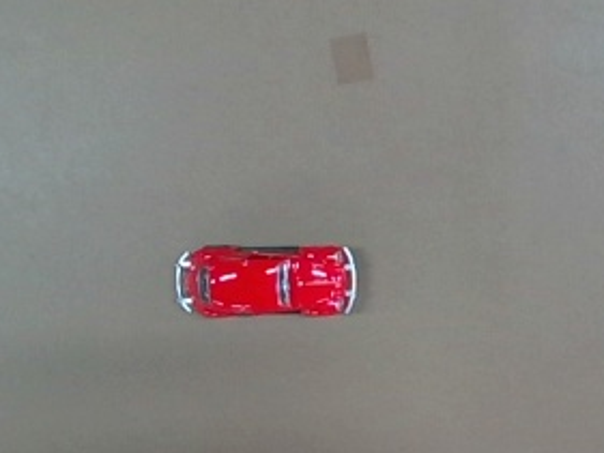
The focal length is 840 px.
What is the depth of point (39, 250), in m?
0.563
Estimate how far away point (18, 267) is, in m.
0.565
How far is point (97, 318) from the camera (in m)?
0.567
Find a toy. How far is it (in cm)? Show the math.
Position in the image: (265, 282)
Edges: (177, 281), (355, 281)
Span in pixels = 355 - 177 = 178 px
Physical span: about 11.9 cm
Depth = focal length * physical span / span in pixels = 840 * 11.9 / 178 = 56.2 cm
